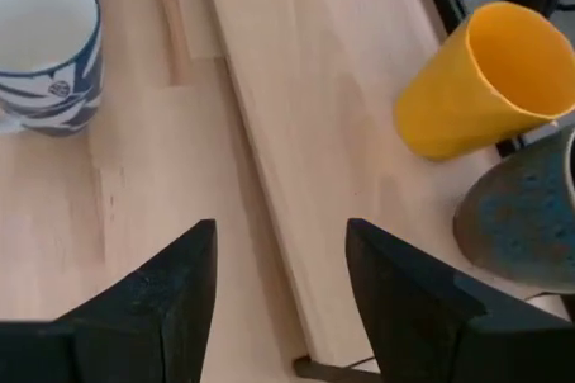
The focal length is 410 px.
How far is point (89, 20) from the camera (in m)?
0.247
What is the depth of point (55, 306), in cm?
28.1
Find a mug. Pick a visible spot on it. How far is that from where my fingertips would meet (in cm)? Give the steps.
Where the fingertips would meet: at (287, 233), depth ≈ 10.9 cm
Mug: at (556, 218), depth ≈ 21.9 cm
Ahead = object depth - fingertip depth = 21.9 - 10.9 = 11.0 cm
Right of the fingertips ≈ 15.6 cm
Down from the fingertips ≈ 1.1 cm
Total distance = √(ahead² + right² + down²) = √(11.0² + 15.6² + 1.1²) = 19.1 cm
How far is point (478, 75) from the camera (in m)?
0.245
